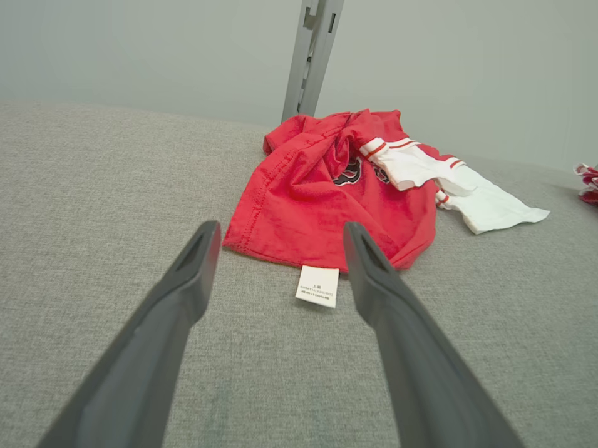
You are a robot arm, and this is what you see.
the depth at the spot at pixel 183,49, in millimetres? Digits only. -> 580
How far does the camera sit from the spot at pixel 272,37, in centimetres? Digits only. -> 59.9
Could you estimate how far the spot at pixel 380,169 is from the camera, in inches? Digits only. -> 11.7
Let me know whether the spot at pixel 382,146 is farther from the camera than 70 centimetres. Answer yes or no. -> No.
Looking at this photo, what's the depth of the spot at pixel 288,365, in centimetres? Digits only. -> 16.8
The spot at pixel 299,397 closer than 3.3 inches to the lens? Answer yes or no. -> No.
